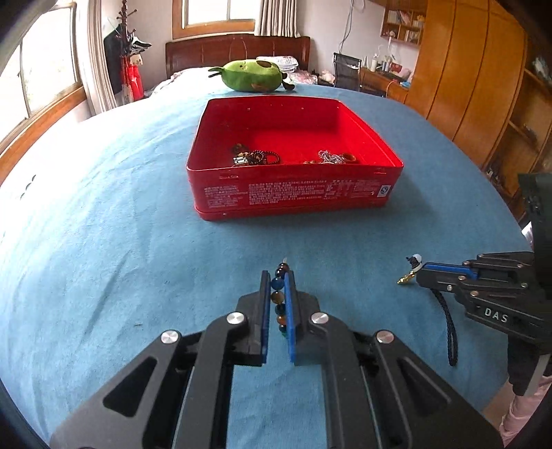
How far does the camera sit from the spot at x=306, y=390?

13.3 cm

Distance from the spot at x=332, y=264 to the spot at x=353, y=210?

8.9 cm

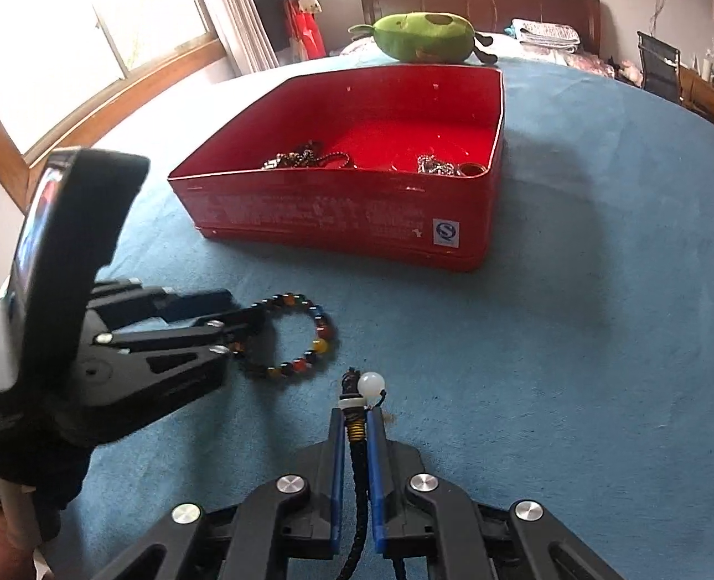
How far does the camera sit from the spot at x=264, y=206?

22.7 cm

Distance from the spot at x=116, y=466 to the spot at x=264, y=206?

21.0 cm

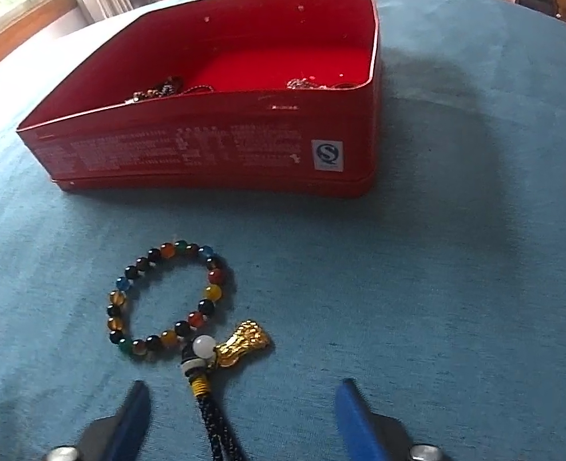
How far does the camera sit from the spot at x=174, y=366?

14.9 cm

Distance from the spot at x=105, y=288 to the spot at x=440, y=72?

32.3 cm

